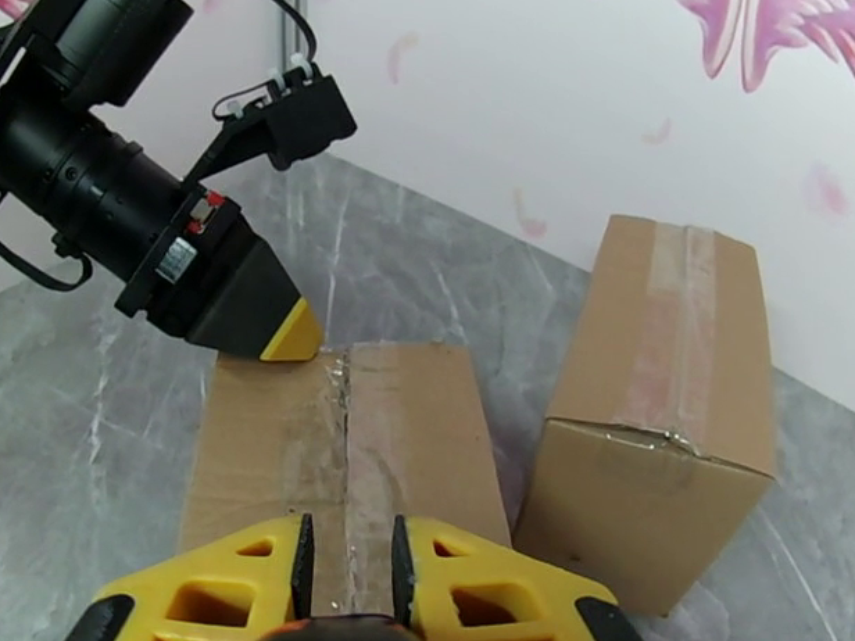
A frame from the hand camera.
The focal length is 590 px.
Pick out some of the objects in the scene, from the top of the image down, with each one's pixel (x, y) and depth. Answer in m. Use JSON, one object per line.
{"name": "brown cardboard box", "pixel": [361, 437], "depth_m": 0.237}
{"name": "brown cardboard box", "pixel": [657, 444], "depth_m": 0.235}

